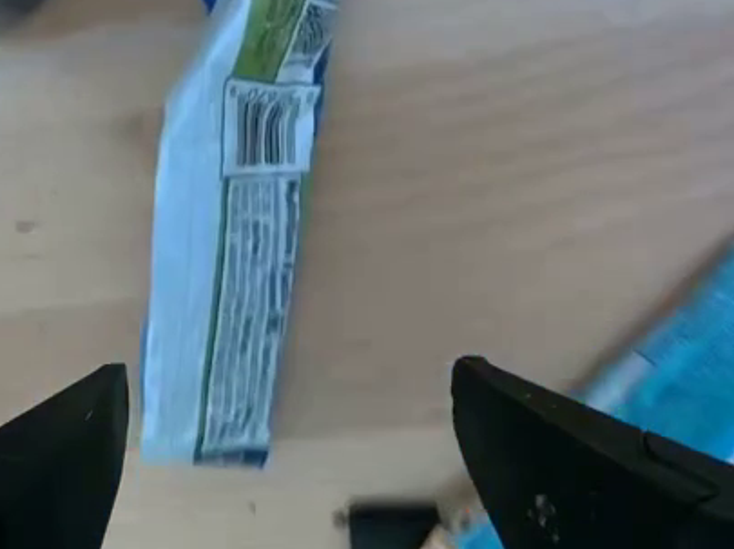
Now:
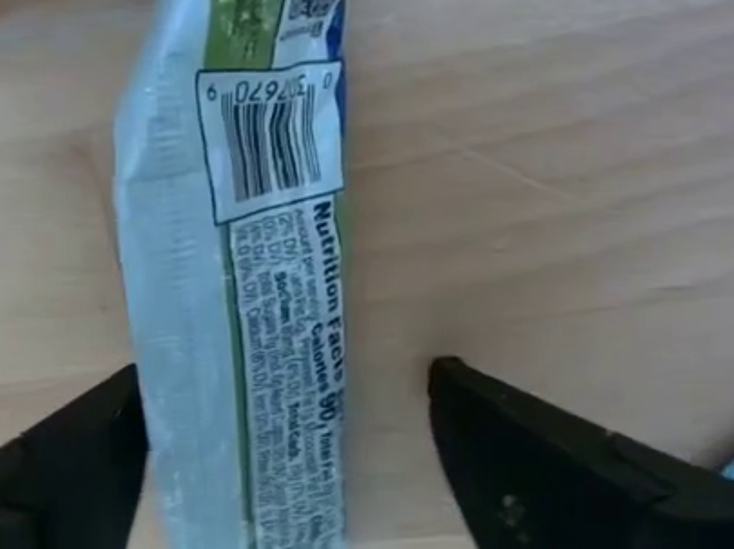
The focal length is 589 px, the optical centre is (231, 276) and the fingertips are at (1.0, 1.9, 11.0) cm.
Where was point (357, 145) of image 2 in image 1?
[330, 131]
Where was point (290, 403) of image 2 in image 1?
[247, 315]
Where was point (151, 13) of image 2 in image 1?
[202, 29]
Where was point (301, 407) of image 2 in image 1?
[254, 320]
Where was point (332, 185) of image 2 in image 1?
[301, 168]
